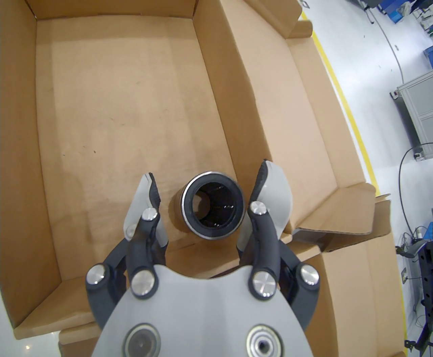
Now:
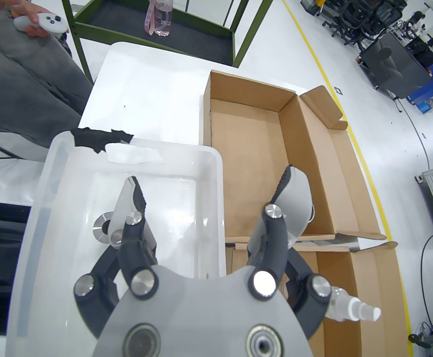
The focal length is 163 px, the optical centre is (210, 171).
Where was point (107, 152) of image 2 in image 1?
out of view
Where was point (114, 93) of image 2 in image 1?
out of view
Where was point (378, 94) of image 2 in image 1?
[348, 5]
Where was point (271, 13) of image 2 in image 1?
out of view
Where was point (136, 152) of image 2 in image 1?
out of view
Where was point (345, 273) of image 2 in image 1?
hidden
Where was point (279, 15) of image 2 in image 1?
out of view
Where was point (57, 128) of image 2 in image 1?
out of view
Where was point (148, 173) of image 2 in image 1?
out of view
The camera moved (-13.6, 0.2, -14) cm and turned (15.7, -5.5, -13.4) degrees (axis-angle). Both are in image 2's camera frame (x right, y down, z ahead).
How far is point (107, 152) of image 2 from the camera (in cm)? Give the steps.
Match in image 1: out of view, so can't triangulate
Depth by eye ≈ 21.5 cm
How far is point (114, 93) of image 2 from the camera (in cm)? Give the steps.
Match in image 1: out of view, so can't triangulate
Depth by eye ≈ 32.4 cm
